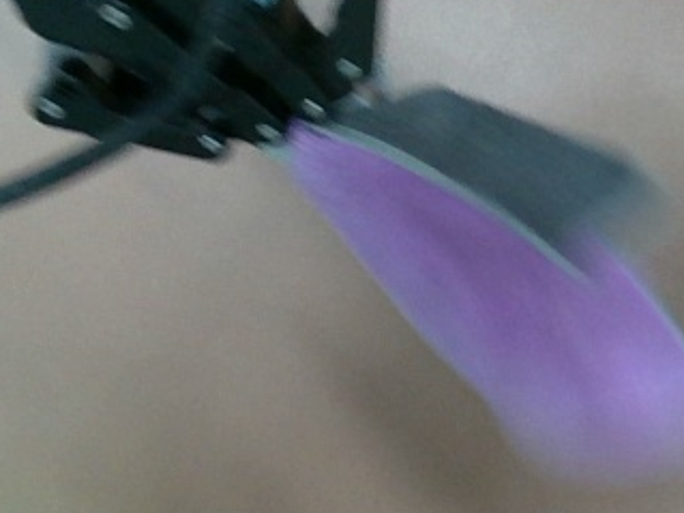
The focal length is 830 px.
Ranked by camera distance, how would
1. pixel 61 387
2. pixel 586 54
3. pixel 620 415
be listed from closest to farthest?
1. pixel 620 415
2. pixel 586 54
3. pixel 61 387

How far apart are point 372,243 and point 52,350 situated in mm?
409

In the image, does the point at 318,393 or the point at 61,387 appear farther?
the point at 61,387

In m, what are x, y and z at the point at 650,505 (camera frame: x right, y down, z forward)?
(0.156, 0.126, 0.404)

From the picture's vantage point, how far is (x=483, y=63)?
1.582 ft

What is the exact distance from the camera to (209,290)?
1.833 feet

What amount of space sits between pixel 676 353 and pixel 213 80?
0.187 metres

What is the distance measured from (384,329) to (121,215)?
225mm

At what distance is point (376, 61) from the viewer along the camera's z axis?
252 mm

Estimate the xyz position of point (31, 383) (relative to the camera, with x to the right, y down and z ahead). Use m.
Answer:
(-0.221, 0.091, 0.628)

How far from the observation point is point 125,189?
607mm

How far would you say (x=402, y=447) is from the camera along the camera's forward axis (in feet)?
1.564

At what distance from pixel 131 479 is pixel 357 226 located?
0.362m

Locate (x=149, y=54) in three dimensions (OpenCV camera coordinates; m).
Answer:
(-0.052, -0.055, 0.232)

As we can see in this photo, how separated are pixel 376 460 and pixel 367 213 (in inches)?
9.92

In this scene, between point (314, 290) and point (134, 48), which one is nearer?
point (134, 48)

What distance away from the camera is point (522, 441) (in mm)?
441

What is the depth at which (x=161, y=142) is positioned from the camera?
0.260m

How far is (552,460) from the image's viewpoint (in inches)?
16.99

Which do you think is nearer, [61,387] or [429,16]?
[429,16]

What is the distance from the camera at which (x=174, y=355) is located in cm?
56.6

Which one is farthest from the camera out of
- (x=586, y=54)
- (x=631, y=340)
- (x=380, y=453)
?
(x=380, y=453)

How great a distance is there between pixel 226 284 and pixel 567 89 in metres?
0.250
